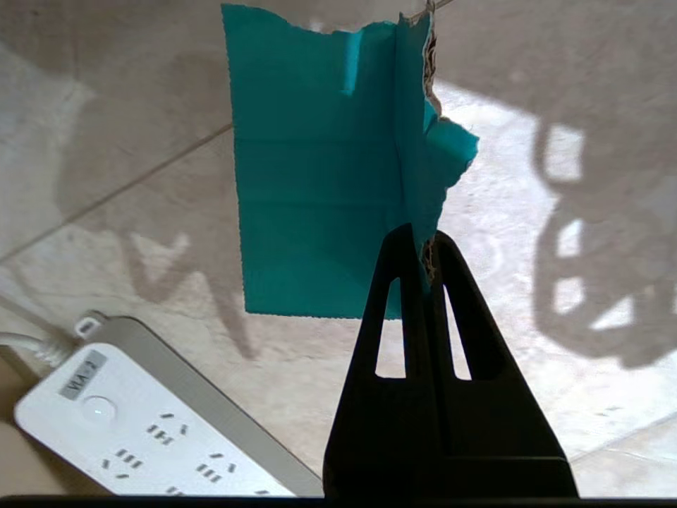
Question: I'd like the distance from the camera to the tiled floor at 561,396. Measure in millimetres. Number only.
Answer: 325

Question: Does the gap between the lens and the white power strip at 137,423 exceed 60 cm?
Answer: no

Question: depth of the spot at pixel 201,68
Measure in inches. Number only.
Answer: 10.4

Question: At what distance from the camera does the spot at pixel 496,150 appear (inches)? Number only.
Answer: 10.6

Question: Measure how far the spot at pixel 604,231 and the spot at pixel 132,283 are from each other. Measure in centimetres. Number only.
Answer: 31.0

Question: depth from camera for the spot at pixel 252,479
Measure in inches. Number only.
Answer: 12.7

